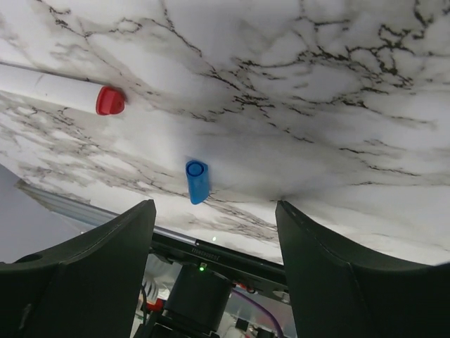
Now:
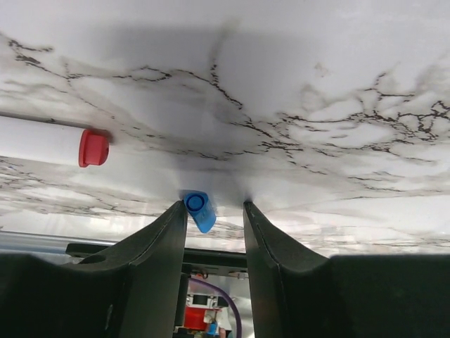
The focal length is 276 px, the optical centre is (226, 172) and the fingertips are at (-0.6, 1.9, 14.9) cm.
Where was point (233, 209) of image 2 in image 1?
[244, 191]
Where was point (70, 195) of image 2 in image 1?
[120, 165]
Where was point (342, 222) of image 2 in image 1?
[367, 225]
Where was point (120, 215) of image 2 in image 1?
[159, 193]
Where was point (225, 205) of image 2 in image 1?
[228, 182]
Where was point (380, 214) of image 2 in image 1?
[407, 215]
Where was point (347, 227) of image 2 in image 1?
[379, 236]
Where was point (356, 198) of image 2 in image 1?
[365, 185]
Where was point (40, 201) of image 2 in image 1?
[104, 170]
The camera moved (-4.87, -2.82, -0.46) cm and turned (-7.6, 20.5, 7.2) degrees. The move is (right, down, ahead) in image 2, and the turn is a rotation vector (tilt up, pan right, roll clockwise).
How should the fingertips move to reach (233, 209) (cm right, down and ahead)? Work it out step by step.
In image 1: (244, 191)
Lens distortion: small
Without the rotation = (244, 191) rotated by (7.6, -20.5, -7.2) degrees = (143, 158)
Parallax in x = 143 - 233 = -90 px
Pixels from centre = 143 - 226 = -83 px
Depth = (focal length * move right - pixels from centre * move ahead) / parallax = (276 * (-4.87) - (-83) * (-0.46)) / (-90) = (-1344.12 - 38.18) / (-90) = -1382.3 / (-90) = 15.4 cm
Right of the camera = (x - centre x) * depth / focal length = (233 - 226) * 15.4 / 276 = 0.4 cm
Down from the camera = (y - centre y) * depth / focal length = (209 - 172) * 15.4 / 276 = 2.1 cm
From the fingertips = (right, down, depth) - fingertips = (0.4, 2.1, 15.4) - (-0.6, 1.9, 14.9) = (1.0, 0.2, 0.5) cm
Would closing now pinch that exact spot? yes
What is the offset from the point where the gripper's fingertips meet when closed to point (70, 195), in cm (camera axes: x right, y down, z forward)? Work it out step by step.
In image 1: (120, 165)
Lens distortion: small
Without the rotation = (120, 165) rotated by (7.6, -20.5, -7.2) degrees = (-23, 146)
Parallax in x = -23 - 70 = -93 px
Pixels from centre = -23 - 226 = -249 px
Depth = (focal length * move right - pixels from centre * move ahead) / parallax = (276 * (-4.87) - (-249) * (-0.46)) / (-93) = (-1344.12 - 114.54) / (-93) = -1458.66 / (-93) = 15.7 cm
Right of the camera = (x - centre x) * depth / focal length = (70 - 226) * 15.7 / 276 = -8.9 cm
Down from the camera = (y - centre y) * depth / focal length = (195 - 172) * 15.7 / 276 = 1.3 cm
From the fingertips = (right, down, depth) - fingertips = (-8.9, 1.3, 15.7) - (-0.6, 1.9, 14.9) = (-8.3, -0.6, 0.8) cm
Would closing now pinch that exact spot? no
